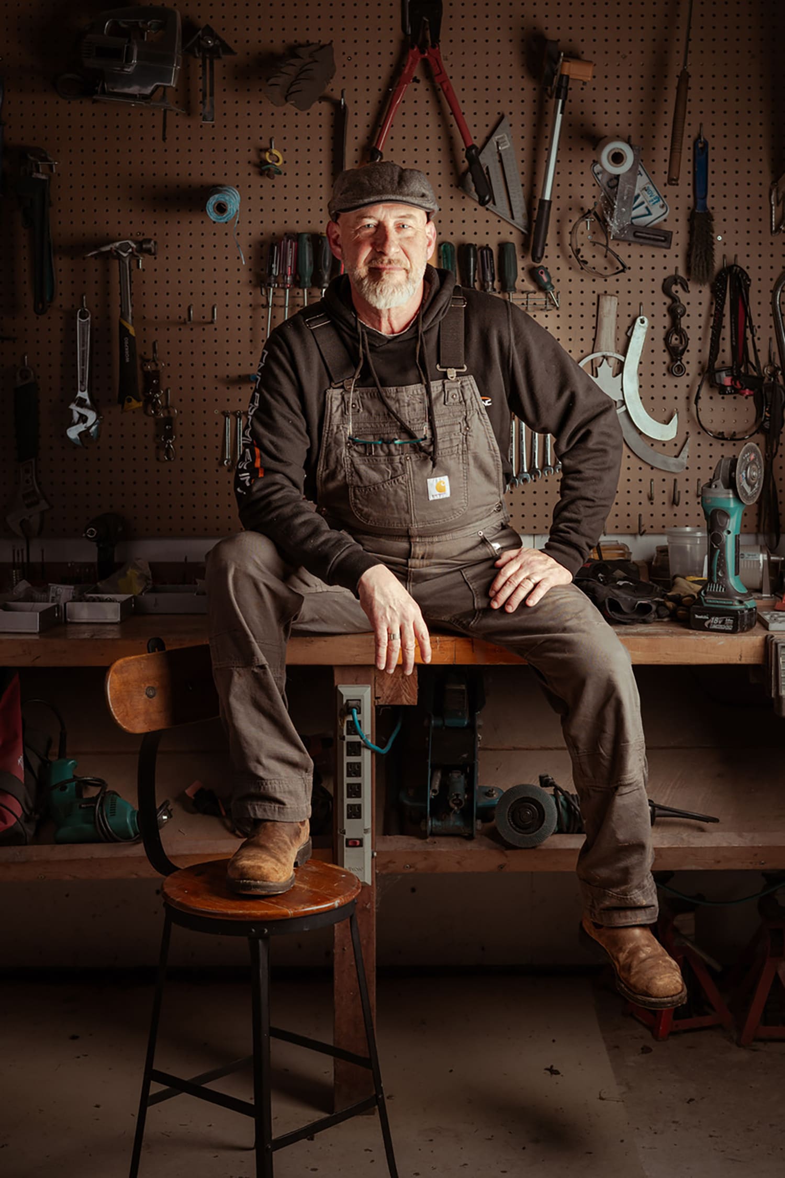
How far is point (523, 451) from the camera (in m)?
2.943
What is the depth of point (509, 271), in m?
2.902
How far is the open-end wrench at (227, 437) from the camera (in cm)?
298.6
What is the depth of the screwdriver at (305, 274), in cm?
288.1
